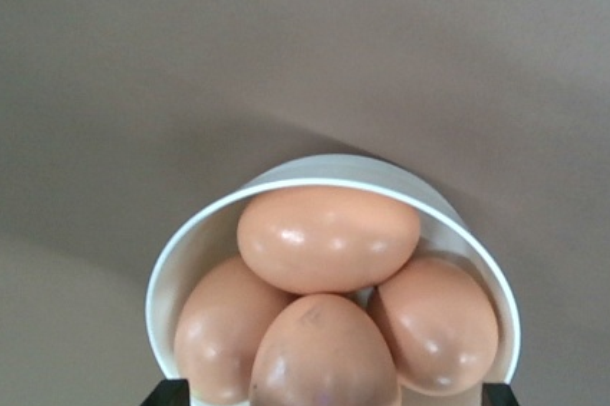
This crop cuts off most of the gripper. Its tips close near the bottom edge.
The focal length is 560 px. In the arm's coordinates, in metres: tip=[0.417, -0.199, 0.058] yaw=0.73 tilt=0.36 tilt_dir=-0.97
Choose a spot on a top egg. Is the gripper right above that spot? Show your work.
Top egg: at (323, 389)
Where the gripper would land: (340, 399)
Offset right in the image ≈ -0.004 m
Offset up in the image ≈ 0.013 m
Image right, in the arm's axes = (cos(yaw), sin(yaw)) = (cos(0.73), sin(0.73)) = (0.745, 0.667)
Image up, in the arm's axes = (-sin(yaw), cos(yaw)) = (-0.667, 0.745)
Move = offset right * image right + offset up * image up = -0.004 * (0.745, 0.667) + 0.013 * (-0.667, 0.745) = (-0.012, 0.007) m
New position = tip + move = (0.417, -0.199) + (-0.012, 0.007) = (0.405, -0.192) m
Length of the move = sqrt((-0.012)^2 + 0.007^2) = 0.014 m
Lined up (within 0.02 m)? 0.014 < 0.02, so yes
